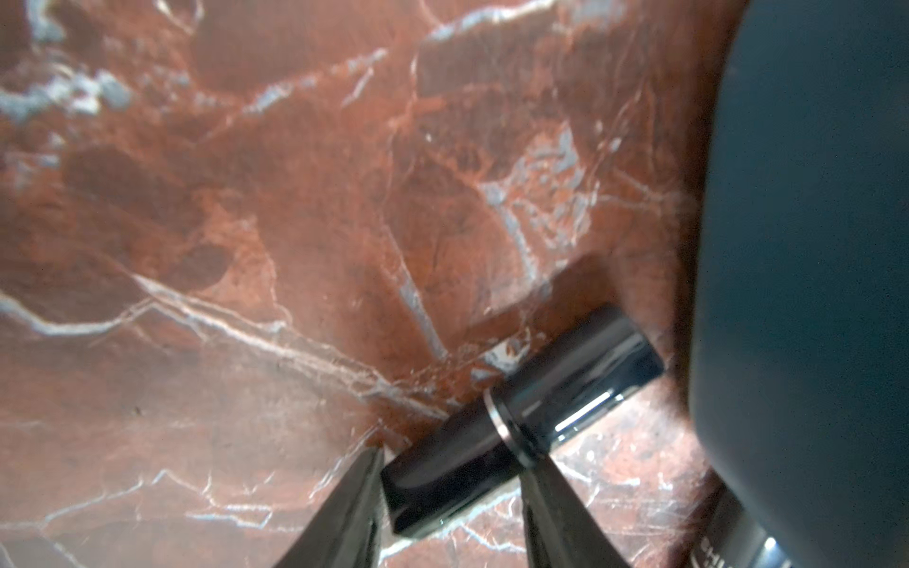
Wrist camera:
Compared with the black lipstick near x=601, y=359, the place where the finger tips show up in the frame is lower.
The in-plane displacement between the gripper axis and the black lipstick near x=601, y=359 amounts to 4 centimeters right and 4 centimeters up.
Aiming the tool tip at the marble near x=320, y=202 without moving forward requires 3 centimeters left and 7 centimeters up.
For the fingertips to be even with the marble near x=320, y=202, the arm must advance 1 centimeter.
